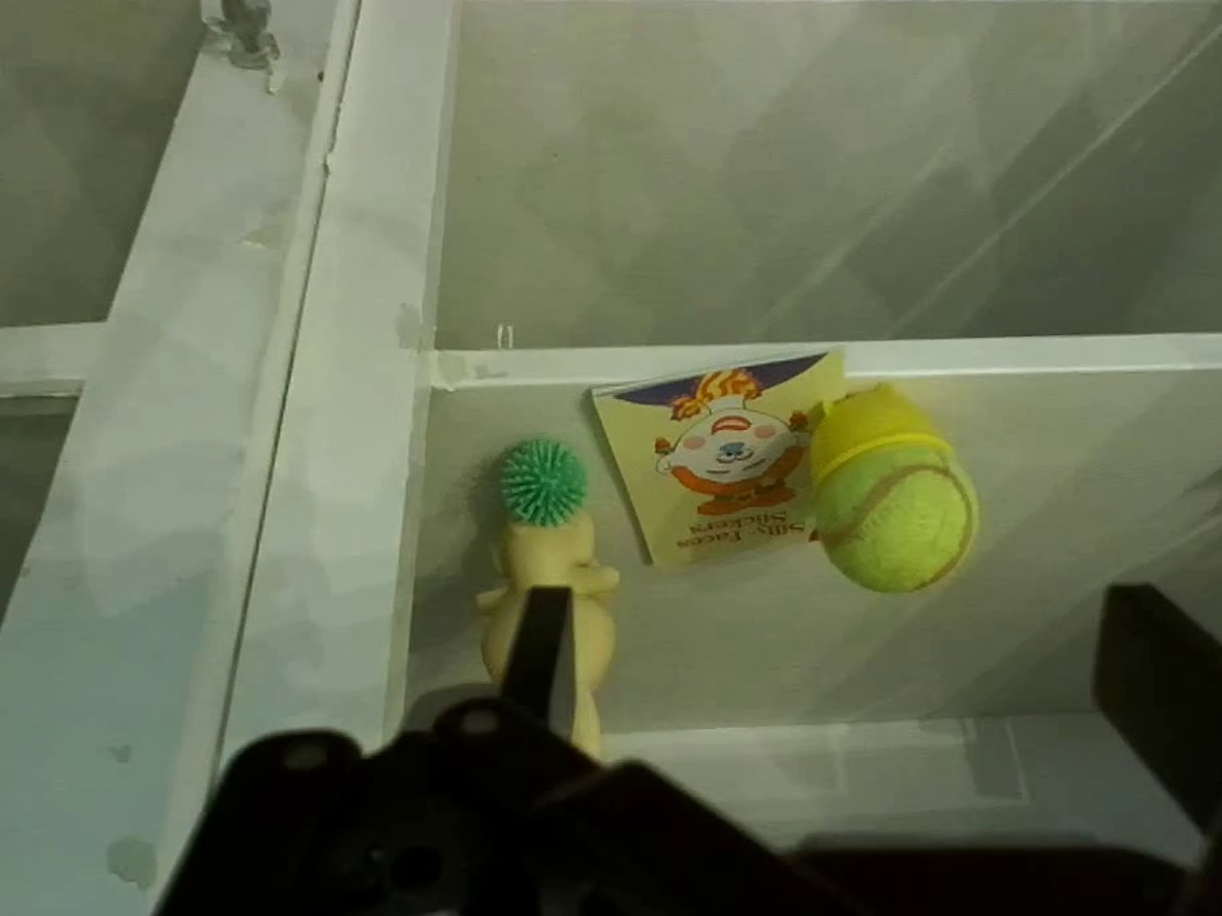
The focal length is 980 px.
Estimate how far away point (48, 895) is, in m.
0.237
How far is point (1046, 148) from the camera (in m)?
0.660
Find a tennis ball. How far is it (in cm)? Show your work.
Location: (902, 526)
Opposite edges: (827, 552), (968, 482)
Apparent size = √((968 - 827)² + (552 - 482)²) = 157 px
True size ≈ 6.0 cm
Depth = focal length × true size / apparent size = 980 × 6.0 / 157 = 37.5 cm
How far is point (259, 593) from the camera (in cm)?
30.5
